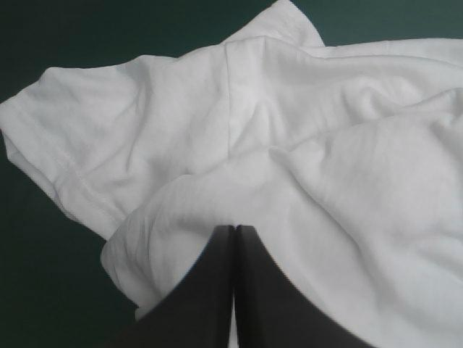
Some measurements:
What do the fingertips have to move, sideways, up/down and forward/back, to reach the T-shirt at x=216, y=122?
9 millimeters to the left, 22 millimeters up and 85 millimeters forward from the fingertips.
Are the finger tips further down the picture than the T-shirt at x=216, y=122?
Yes.
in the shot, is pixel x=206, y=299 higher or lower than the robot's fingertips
In the shot, pixel x=206, y=299 appears lower than the robot's fingertips.
